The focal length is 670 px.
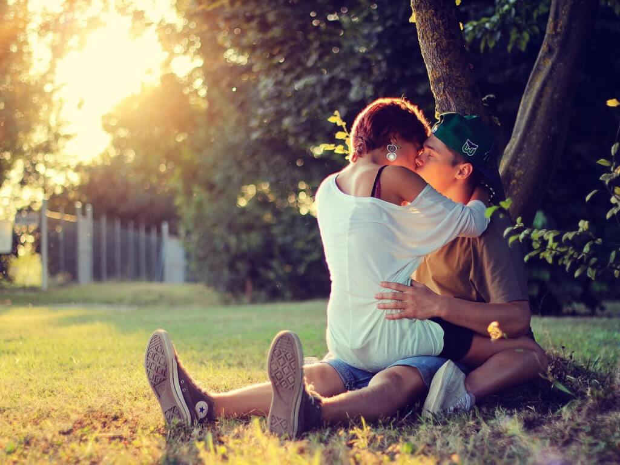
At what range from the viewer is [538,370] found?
3.42 meters

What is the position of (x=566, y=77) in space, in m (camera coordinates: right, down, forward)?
(1.69, -1.02, 4.43)

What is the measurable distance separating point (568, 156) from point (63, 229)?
14.4 meters

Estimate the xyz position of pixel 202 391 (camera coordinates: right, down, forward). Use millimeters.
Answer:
(-503, 744, 3139)

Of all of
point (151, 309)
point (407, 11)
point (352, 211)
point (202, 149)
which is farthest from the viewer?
point (202, 149)

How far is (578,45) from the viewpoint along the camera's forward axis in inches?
177

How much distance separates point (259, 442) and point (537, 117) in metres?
2.89

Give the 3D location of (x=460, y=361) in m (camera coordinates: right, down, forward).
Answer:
(0.76, 0.65, 3.38)

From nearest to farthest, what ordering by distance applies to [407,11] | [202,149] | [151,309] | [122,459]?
[122,459] → [407,11] → [151,309] → [202,149]

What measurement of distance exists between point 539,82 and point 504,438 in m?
2.65

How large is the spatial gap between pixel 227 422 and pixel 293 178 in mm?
9991

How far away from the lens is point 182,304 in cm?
1524

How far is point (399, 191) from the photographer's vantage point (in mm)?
3062

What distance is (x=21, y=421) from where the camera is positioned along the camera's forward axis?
323cm

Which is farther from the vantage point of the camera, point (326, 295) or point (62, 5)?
point (326, 295)

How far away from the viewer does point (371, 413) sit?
2.96 metres

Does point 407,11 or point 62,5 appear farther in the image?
point 407,11

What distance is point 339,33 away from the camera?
346 inches

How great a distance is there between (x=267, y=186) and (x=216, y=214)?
1393 millimetres

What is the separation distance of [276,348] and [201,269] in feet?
43.7

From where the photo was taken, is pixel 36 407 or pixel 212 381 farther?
pixel 212 381

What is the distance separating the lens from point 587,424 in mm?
2701

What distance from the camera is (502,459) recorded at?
7.98 ft
